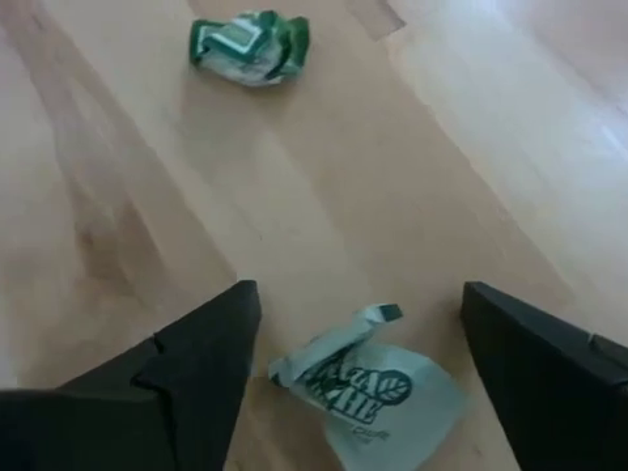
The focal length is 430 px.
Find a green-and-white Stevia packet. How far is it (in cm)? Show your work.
Pixel: (390, 398)
Endpoints: (325, 430), (423, 356)
Apparent span = sqrt((423 - 325)^2 + (430 - 356)^2) = 123 px
Actual span: about 2.9 cm
Distance = focal length * actual span / apparent span = 430 * 2.9 / 123 = 10.1 cm
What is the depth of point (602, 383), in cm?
6.1
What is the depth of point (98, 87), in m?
0.121
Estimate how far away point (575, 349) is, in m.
0.070
